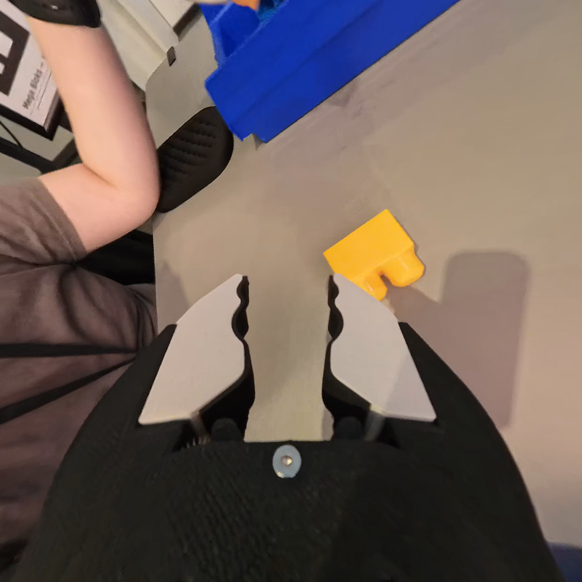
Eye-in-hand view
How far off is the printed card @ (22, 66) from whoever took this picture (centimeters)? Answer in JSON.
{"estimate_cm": 56.7}
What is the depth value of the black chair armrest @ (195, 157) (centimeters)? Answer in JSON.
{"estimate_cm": 36.7}
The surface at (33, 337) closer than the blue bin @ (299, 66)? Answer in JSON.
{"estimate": false}
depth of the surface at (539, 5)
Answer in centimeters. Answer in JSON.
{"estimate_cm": 19.9}
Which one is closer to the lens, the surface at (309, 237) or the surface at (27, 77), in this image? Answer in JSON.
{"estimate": "surface at (309, 237)"}
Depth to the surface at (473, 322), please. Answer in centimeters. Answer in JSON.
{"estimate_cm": 18.5}
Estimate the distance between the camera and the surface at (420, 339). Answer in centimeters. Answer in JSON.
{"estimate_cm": 8.6}
